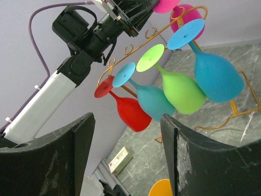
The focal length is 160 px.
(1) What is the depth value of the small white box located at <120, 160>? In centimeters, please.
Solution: 67.9 centimeters.
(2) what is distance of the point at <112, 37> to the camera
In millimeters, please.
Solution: 389 millimeters.
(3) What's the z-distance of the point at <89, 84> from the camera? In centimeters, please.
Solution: 73.2 centimeters.
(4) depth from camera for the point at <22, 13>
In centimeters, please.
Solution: 57.6 centimeters.
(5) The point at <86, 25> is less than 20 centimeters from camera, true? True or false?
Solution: False.
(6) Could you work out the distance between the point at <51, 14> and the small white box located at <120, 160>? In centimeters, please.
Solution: 64.8 centimeters.
